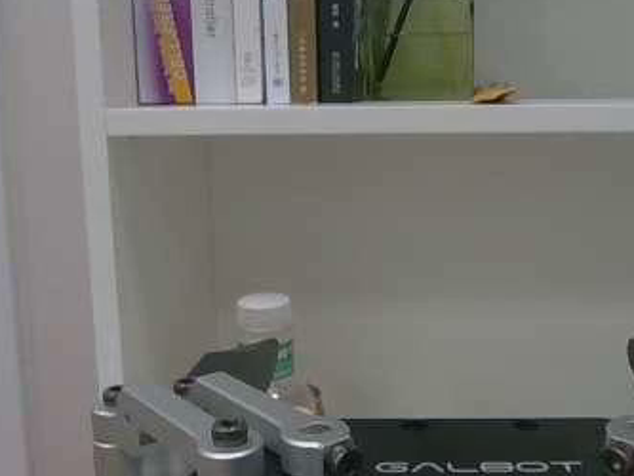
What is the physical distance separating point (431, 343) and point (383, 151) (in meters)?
0.20

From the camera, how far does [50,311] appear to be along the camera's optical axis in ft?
2.71

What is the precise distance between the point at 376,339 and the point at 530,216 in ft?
0.66

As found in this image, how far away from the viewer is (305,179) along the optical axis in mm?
749

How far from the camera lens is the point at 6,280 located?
2.672 feet

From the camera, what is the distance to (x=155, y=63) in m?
0.56

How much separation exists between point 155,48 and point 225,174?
0.21 meters

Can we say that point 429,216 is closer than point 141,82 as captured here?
No

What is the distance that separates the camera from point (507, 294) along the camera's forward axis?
746 mm

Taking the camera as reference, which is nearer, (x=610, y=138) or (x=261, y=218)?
(x=610, y=138)

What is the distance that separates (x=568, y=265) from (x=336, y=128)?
36.5 cm

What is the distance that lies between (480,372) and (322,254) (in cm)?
20.2

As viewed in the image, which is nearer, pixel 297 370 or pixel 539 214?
pixel 539 214

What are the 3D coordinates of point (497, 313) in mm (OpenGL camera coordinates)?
(184, -76, -751)

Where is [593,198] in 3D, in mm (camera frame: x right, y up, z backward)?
(273, 38, -714)

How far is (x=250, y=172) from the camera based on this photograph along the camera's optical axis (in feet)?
2.48

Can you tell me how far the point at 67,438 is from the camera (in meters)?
0.85

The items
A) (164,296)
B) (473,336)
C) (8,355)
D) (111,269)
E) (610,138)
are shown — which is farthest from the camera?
(8,355)

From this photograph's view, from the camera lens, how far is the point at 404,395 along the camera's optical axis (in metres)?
0.78

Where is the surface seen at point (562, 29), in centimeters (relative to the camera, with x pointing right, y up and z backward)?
(23.5, 20.0, -68.4)

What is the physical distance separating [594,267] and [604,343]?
81 mm

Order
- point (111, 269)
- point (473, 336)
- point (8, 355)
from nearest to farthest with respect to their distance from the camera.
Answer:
point (111, 269) < point (473, 336) < point (8, 355)

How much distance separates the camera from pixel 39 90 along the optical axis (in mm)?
776
